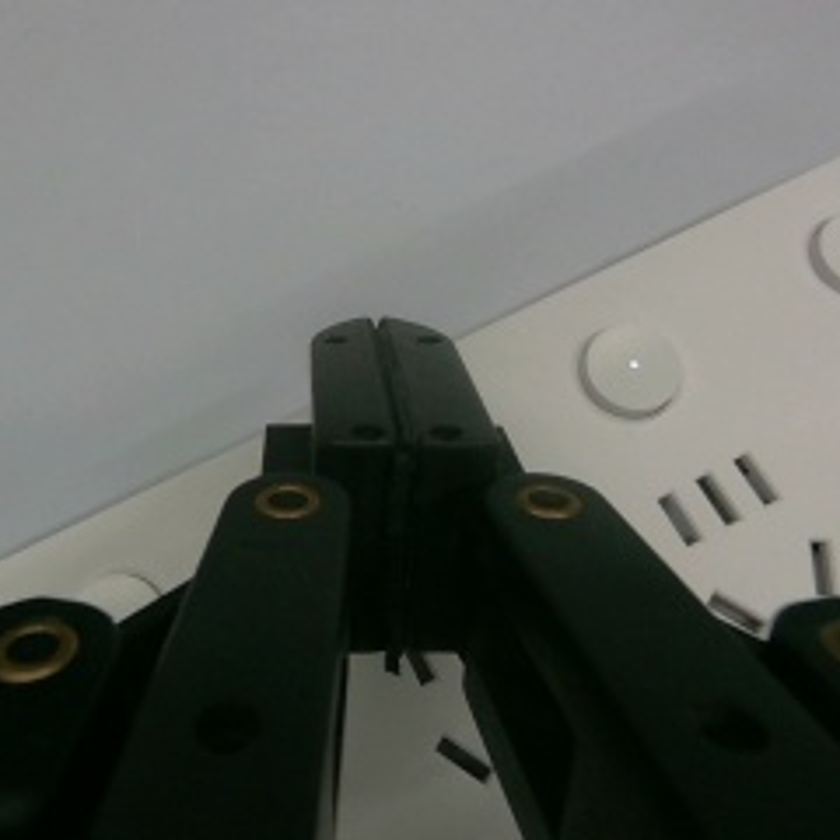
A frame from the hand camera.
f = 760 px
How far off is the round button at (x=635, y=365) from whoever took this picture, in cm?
11.4
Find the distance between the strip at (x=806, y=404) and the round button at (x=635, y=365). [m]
0.025
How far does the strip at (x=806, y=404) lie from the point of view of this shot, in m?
0.112
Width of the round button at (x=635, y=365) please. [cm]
1.5
